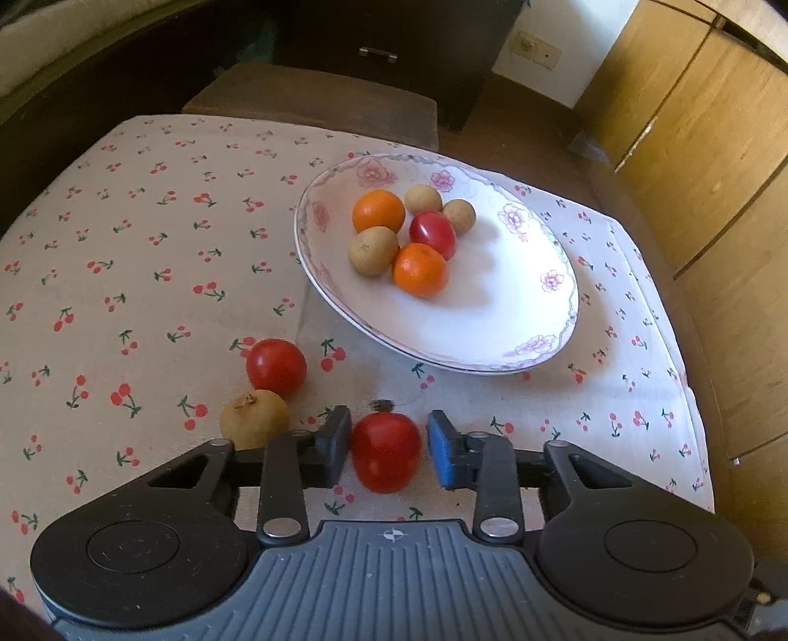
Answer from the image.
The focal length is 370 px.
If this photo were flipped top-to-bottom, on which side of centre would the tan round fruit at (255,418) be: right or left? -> Left
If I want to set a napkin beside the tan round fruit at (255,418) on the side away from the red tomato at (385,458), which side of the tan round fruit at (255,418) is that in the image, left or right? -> Left
